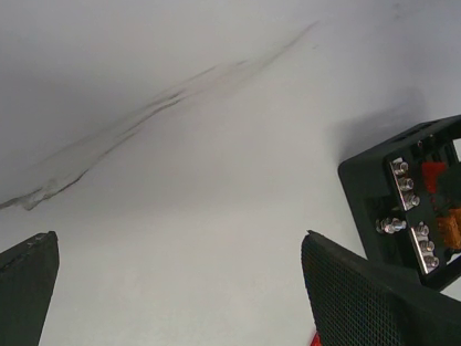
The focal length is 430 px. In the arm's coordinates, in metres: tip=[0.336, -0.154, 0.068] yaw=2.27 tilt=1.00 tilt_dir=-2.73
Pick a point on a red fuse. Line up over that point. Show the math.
Red fuse: pixel (430, 168)
Spot straight below the gripper: (113, 232)
Gap right in the image ~ 0.180 m
Gap up in the image ~ 0.035 m
Image right, in the arm's axes = (cos(yaw), sin(yaw)) = (cos(2.27), sin(2.27)) = (-0.644, 0.765)
Image up, in the arm's axes = (-sin(yaw), cos(yaw)) = (-0.765, -0.644)
Move = gap right * image right + gap up * image up = 0.180 * (-0.644, 0.765) + 0.035 * (-0.765, -0.644) = (-0.143, 0.115) m
Goal = tip + move = (0.336, -0.154) + (-0.143, 0.115) = (0.193, -0.039) m
Length of the move = sqrt((-0.143)**2 + 0.115**2) = 0.184 m
Lined up already (within 0.02 m)? 0.184 >= 0.02, so no
